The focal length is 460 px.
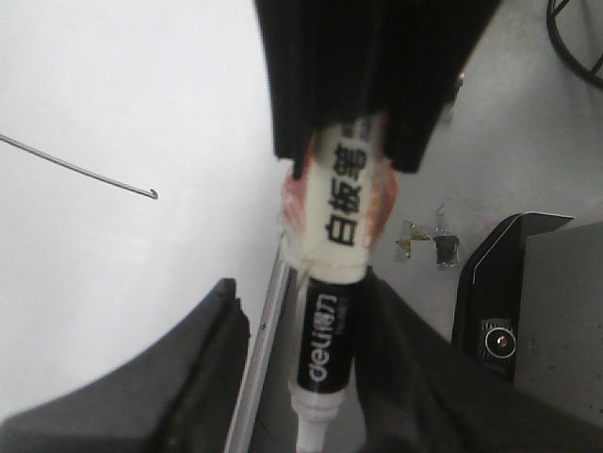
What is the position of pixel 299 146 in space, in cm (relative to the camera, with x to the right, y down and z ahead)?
(-0.1, -1.1, 8.9)

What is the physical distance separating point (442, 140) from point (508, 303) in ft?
1.418

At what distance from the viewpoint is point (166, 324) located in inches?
11.67

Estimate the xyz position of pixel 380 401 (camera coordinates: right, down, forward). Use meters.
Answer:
(0.016, 0.040, 0.096)

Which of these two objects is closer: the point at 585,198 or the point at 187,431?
the point at 187,431

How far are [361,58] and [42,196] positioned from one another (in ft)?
0.936

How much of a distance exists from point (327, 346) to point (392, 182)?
4.1cm

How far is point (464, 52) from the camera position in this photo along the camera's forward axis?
0.074m

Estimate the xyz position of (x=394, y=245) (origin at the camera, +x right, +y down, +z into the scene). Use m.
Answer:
(0.210, 0.092, 1.053)

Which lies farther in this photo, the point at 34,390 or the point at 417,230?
the point at 417,230

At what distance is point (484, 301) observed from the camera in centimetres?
87.6

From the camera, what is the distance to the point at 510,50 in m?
1.136

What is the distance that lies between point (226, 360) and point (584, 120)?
3.868 feet

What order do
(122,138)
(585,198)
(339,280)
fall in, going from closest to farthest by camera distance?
(339,280), (122,138), (585,198)

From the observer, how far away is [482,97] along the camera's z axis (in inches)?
43.99

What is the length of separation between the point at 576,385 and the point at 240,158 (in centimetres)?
54.0

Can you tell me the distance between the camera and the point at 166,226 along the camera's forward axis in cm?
30.9

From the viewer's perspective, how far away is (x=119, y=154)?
314 mm

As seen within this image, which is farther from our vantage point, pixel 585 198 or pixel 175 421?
pixel 585 198

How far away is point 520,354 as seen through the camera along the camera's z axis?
0.757 meters

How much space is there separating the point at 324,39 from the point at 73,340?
0.908 feet

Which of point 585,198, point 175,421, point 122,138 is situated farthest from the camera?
point 585,198

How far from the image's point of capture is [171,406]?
67mm
